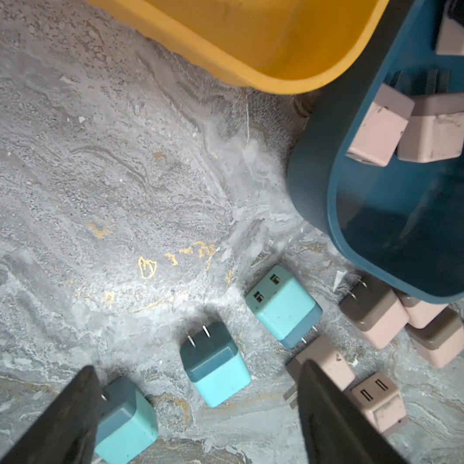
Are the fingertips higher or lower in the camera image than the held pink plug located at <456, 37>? Lower.
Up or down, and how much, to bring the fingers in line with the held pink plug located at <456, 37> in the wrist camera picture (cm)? Up: 9.5 cm.
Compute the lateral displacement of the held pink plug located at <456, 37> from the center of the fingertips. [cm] Right: 17.9 cm.
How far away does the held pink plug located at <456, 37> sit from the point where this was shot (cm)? 20.3 cm.
